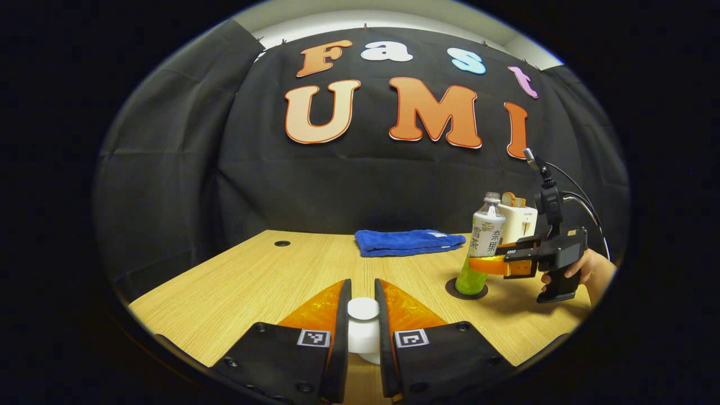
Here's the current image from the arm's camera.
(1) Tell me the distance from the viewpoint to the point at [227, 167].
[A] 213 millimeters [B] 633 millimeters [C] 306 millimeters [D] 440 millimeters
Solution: [B] 633 millimeters
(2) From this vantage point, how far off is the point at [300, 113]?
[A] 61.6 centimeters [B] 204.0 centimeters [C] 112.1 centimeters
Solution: [A] 61.6 centimeters
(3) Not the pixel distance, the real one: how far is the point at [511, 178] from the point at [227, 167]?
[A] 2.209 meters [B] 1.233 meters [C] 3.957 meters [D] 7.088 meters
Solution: [B] 1.233 meters
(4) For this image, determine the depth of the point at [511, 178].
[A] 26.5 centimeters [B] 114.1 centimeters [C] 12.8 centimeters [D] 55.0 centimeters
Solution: [D] 55.0 centimeters
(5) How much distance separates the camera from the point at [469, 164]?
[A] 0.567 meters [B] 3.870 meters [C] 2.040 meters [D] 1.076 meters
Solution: [A] 0.567 meters
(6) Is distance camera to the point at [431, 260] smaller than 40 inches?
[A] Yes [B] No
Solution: [A] Yes
